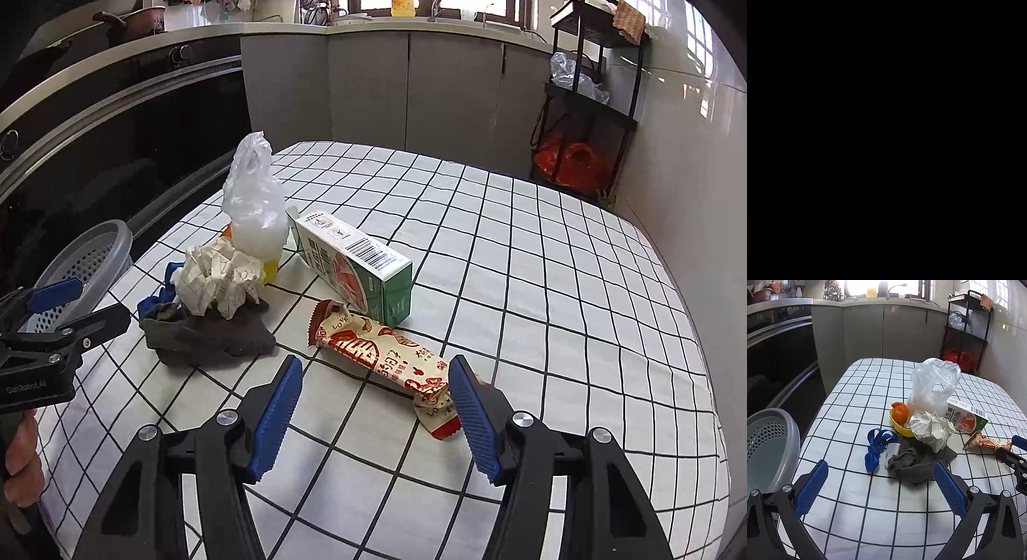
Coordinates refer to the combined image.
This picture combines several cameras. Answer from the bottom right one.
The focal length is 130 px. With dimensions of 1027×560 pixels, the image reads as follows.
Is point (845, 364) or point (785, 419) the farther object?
point (845, 364)

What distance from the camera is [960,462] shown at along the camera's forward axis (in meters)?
0.19

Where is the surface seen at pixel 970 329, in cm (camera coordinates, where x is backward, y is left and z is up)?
(-63.7, -60.5, 65.0)

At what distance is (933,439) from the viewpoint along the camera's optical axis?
6.11 inches

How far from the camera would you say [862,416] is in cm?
25.6

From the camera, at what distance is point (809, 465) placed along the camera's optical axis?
0.17 meters

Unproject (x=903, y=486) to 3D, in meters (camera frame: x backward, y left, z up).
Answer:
(-0.161, -0.023, -0.089)

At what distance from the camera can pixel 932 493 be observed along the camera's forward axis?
0.499 ft

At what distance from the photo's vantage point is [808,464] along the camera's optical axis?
0.17m

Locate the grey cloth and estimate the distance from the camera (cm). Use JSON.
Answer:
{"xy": [915, 465], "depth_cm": 14.2}

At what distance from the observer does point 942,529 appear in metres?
0.11

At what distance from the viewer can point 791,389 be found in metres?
0.50

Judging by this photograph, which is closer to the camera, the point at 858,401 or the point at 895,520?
the point at 895,520

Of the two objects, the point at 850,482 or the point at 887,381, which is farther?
the point at 887,381

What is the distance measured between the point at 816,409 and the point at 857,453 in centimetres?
71.0

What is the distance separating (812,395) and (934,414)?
73.9 cm

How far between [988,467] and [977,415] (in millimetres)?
98

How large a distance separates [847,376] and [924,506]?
386mm

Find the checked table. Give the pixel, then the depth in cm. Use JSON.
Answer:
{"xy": [872, 517], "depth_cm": 12.8}

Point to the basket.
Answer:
(760, 452)
